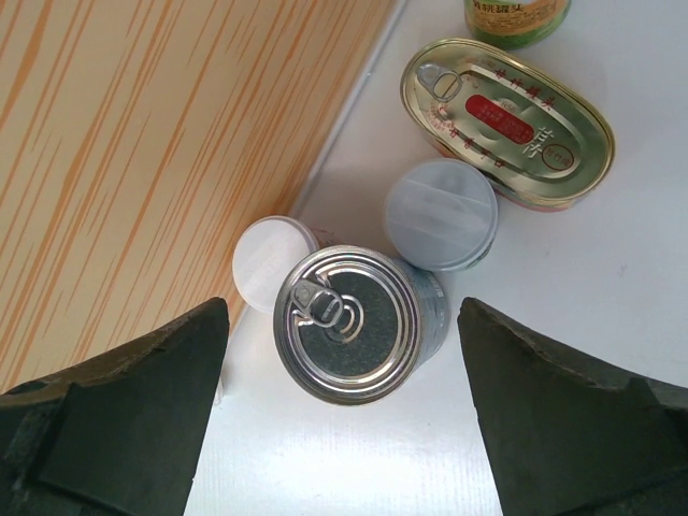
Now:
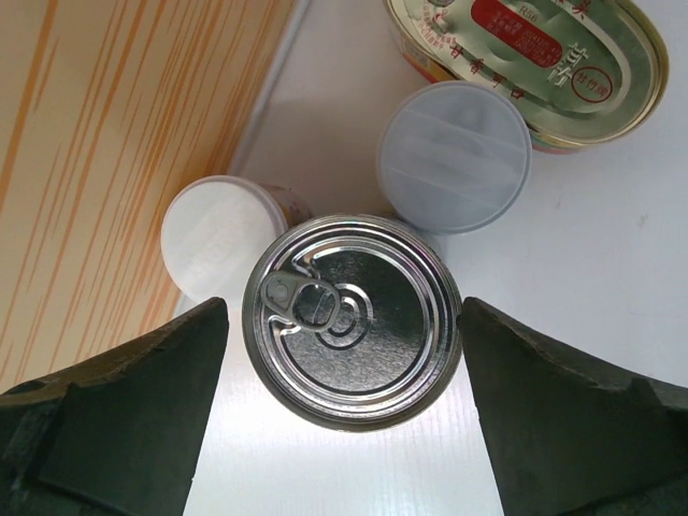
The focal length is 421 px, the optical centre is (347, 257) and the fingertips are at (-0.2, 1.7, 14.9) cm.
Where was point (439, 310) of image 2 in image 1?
[409, 322]
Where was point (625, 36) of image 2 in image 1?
[582, 122]
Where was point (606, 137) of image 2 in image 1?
[571, 196]
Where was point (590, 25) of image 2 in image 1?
[555, 114]
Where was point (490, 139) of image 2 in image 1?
[466, 198]
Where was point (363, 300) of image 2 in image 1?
[358, 309]
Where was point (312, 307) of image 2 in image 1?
[323, 309]
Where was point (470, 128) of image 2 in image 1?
[451, 191]
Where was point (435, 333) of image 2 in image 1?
[405, 340]
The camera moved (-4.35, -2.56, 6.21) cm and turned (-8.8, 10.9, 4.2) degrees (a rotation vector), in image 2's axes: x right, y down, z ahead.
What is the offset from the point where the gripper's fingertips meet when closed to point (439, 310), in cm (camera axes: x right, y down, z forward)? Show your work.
In image 1: (409, 322)
Lens distortion: small
Corrected for the turn = (409, 322) rotated by (8.8, -10.9, -4.2) degrees = (330, 255)
Disparity in x = 330 − 439 = -109 px
Pixels from centre = 330 − 347 = -17 px
Depth = (focal length × move right − pixels from centre × move ahead) ÷ disparity = (421 × (-4.35) − (-17) × 6.21) ÷ (-109) = (-1831.35 − (-105.57)) ÷ (-109) = -1725.78 ÷ (-109) = 15.8 cm
Right of the camera = (x − centre x) × depth ÷ focal length = (439 − 347) × 15.8 ÷ 421 = 3.5 cm
Down from the camera = (y − centre y) × depth ÷ focal length = (310 − 257) × 15.8 ÷ 421 = 2.0 cm
From the fingertips = (right, down, depth) − fingertips = (3.5, 2.0, 15.8) − (-0.2, 1.7, 14.9) = (3.7, 0.3, 0.9) cm
Would closing now pinch that exact spot? maybe
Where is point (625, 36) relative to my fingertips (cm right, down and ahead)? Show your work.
In image 1: (582, 122)
Lens distortion: small
Corrected for the turn = (582, 122) rotated by (8.8, -10.9, -4.2) degrees = (485, 47)
Disparity in x = 485 − 625 = -140 px
Pixels from centre = 485 − 347 = 138 px
Depth = (focal length × move right − pixels from centre × move ahead) ÷ disparity = (421 × (-4.35) − 138 × 6.21) ÷ (-140) = (-1831.35 − 856.98) ÷ (-140) = -2688.33 ÷ (-140) = 19.2 cm
Right of the camera ≈ 12.8 cm
Down from the camera ≈ -10.2 cm
From the fingertips = (right, down, depth) − fingertips = (12.8, -10.2, 19.2) − (-0.2, 1.7, 14.9) = (13.0, -11.9, 4.3) cm
Would closing now pinch that exact spot? no
